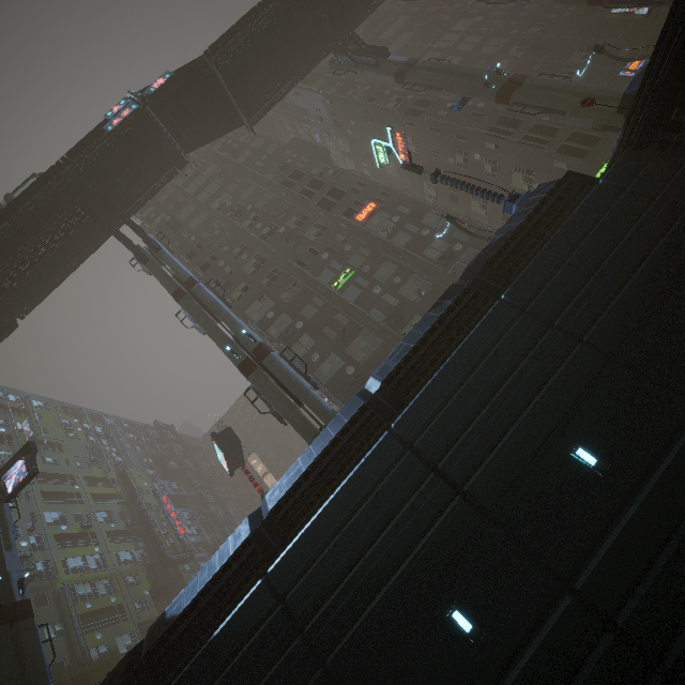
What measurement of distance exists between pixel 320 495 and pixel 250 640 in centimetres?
438

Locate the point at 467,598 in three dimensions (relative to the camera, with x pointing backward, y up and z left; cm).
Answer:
(-906, -678, -330)

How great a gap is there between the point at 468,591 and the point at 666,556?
15.4 feet

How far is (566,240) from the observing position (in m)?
12.2

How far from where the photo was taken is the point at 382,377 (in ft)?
42.2

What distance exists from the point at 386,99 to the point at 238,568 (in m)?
41.1

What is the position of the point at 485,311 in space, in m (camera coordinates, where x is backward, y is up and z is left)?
(-12.45, 1.11, -5.20)

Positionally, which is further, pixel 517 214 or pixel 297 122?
pixel 297 122

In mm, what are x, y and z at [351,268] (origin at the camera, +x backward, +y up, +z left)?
(-27500, 5973, -730)

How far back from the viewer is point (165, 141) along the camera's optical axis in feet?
93.8

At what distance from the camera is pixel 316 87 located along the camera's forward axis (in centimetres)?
4066

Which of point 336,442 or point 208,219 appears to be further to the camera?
point 208,219

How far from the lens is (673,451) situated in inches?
349

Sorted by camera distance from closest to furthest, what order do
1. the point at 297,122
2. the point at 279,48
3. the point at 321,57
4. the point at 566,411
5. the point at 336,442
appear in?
the point at 566,411, the point at 336,442, the point at 279,48, the point at 321,57, the point at 297,122

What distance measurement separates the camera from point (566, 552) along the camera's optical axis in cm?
882

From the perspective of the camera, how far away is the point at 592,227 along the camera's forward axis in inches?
484

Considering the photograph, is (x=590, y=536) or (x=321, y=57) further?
(x=321, y=57)

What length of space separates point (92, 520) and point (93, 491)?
196 inches

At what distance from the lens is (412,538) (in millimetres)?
9836

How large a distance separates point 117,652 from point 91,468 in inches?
970

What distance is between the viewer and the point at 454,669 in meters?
8.56

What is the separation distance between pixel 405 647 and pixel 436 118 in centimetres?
3656

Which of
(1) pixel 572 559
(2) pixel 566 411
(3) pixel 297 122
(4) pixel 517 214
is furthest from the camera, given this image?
(3) pixel 297 122
